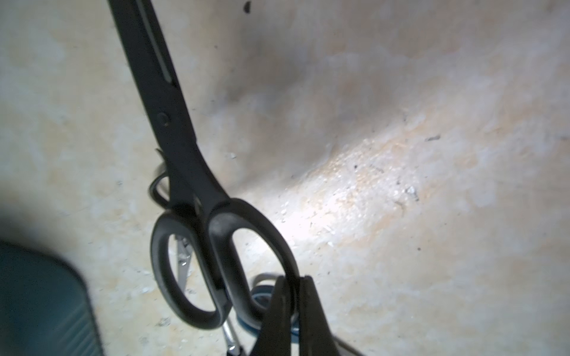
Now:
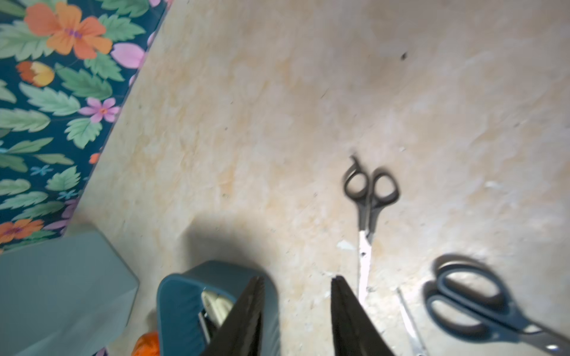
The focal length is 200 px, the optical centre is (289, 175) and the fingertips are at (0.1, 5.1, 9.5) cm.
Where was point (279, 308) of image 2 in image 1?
[90, 295]
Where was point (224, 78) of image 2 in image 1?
out of view
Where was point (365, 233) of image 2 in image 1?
[183, 241]
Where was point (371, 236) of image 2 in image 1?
[190, 245]
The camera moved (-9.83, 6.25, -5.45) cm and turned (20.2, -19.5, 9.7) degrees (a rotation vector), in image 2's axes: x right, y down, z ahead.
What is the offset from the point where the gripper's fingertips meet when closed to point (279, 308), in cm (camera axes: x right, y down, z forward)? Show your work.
In image 1: (90, 295)
Lens distortion: small
Without the rotation = (90, 295) rotated by (-20.2, 19.5, -9.7) degrees = (183, 401)
Shift in x = 183 - 279 = -96 px
Pixels from centre = 183 - 289 = -106 px
Depth = (focal length * move right - pixels from centre * move ahead) / shift = (200 * (-9.83) - (-106) * (-5.45)) / (-96) = (-1966 - 577.7) / (-96) = -2543.7 / (-96) = 26.5 cm
Right of the camera ~ -1.4 cm
Down from the camera ~ 16.4 cm
Offset = (right, down, depth) - fingertips = (-1.4, 16.4, 26.5) - (0.1, 5.1, 9.5) = (-1.5, 11.3, 17.0) cm
Between the fingers? no
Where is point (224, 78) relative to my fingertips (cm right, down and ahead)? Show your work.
In image 1: out of view, so can't triangulate
Depth by eye ~ 26.8 cm
Right of the camera ~ -8.7 cm
Down from the camera ~ -12.2 cm
Offset = (right, down, depth) - fingertips = (-8.7, -12.2, 26.8) - (0.1, 5.1, 9.5) = (-8.8, -17.3, 17.3) cm
Between the fingers? no
